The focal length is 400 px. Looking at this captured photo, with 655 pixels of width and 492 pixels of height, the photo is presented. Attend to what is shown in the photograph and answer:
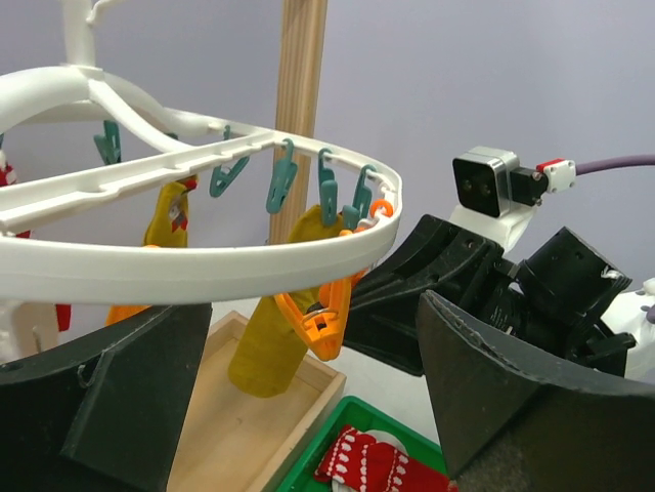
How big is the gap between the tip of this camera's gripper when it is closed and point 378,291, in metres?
0.11

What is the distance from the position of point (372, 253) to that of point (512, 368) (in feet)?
0.31

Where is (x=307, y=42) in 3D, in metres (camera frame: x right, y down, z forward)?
(-0.018, -0.215, 0.413)

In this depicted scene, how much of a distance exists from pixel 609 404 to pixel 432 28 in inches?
30.96

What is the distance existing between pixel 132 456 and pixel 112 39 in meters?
0.58

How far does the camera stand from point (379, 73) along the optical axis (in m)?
0.78

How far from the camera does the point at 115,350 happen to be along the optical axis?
87 mm

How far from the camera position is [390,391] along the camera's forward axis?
0.69 m

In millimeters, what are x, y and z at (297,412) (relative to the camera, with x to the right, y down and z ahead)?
(-43, 247, 613)

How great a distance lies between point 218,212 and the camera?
33.14 inches

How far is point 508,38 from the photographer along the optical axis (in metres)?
0.65

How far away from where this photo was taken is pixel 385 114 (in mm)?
803

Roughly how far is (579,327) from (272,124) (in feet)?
2.40

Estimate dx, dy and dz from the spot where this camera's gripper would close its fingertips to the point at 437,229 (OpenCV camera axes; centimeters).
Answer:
(8.2, -3.2, 12.6)

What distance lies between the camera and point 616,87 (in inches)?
23.81

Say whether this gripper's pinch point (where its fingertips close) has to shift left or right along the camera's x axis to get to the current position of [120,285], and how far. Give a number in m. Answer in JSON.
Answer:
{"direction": "left", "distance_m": 0.050}

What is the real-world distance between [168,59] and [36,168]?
0.24 m

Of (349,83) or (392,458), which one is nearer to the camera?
(392,458)

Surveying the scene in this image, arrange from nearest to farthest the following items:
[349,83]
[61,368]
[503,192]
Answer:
[61,368] < [503,192] < [349,83]

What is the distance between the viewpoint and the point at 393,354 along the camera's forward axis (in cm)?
25.9

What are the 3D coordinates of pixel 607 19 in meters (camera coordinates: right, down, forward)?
(0.412, -0.337, 0.582)

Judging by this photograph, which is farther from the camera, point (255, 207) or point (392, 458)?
point (255, 207)

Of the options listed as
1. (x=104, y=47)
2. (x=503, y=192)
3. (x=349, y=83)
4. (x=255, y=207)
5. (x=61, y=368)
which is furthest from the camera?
(x=255, y=207)

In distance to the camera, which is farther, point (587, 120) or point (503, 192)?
point (587, 120)

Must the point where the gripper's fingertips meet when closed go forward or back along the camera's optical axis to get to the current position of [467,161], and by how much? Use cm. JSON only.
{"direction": "forward", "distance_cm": 12.2}

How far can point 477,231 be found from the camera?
27.6 cm

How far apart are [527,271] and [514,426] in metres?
0.24
